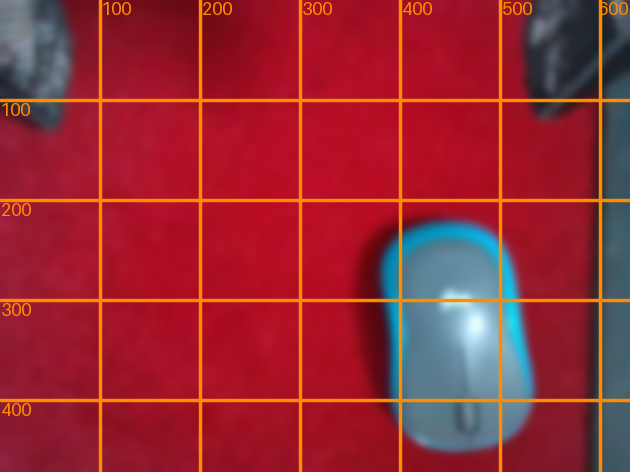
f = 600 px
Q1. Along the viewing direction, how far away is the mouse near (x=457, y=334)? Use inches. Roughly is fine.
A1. 9

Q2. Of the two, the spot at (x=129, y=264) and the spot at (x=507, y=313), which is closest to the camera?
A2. spot at (x=507, y=313)

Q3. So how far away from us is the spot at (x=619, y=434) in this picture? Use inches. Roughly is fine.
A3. 10

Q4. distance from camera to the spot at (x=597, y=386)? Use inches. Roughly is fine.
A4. 10

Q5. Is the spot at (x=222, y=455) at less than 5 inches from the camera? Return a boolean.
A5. False

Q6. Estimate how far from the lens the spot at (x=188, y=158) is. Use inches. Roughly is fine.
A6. 11

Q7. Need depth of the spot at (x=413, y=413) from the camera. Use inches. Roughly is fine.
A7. 10

